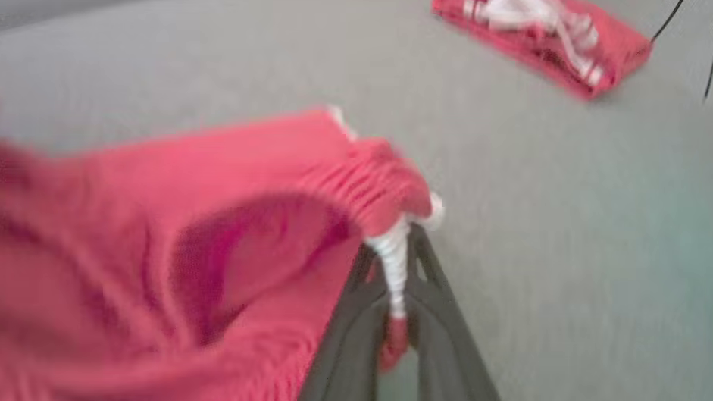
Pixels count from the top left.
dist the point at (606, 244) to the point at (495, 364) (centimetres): 9.7
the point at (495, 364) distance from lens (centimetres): 12.5
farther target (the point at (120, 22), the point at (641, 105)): point at (641, 105)
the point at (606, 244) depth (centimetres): 17.4
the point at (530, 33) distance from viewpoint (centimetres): 28.4
